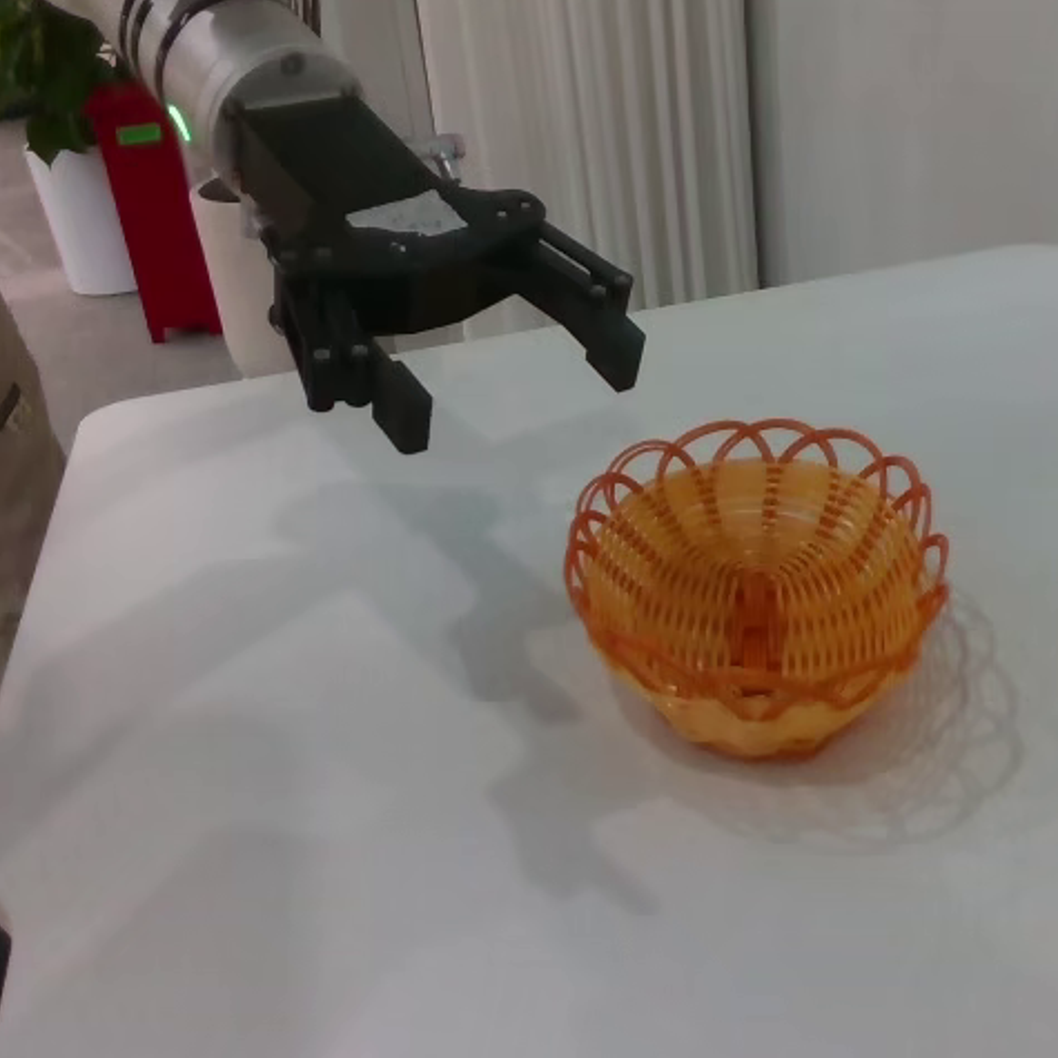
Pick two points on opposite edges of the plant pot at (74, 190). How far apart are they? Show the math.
True size ≈ 32.6 cm
Opposite edges: (62, 153), (105, 296)
Size in pixels = √((105 − 62)² + (296 − 153)²) = 149 px
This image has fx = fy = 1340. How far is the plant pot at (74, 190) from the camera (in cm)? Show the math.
Distance from the camera = focal length × true size ÷ size in pixels = 1340 × 32.6 ÷ 149 = 293.2 cm
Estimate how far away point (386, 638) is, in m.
0.499
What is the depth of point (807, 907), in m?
0.355
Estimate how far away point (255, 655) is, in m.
0.497
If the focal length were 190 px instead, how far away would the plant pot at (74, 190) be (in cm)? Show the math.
Distance from the camera = focal length × true size ÷ size in pixels = 190 × 32.6 ÷ 149 = 41.6 cm
